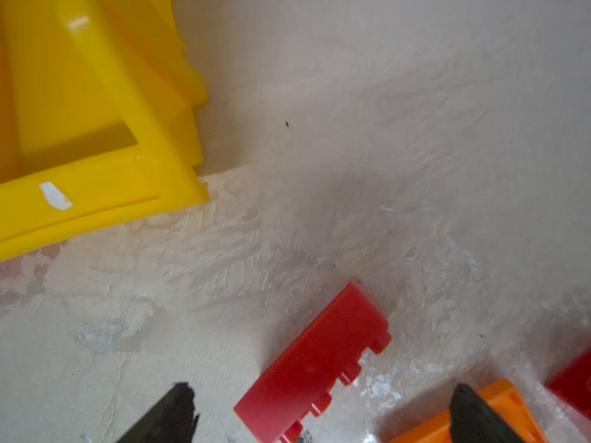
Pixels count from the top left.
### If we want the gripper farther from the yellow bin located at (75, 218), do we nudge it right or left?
Right.

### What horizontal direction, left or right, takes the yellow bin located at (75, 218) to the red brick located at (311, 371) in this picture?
Right.

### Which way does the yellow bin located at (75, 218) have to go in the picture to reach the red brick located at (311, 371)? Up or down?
Down.

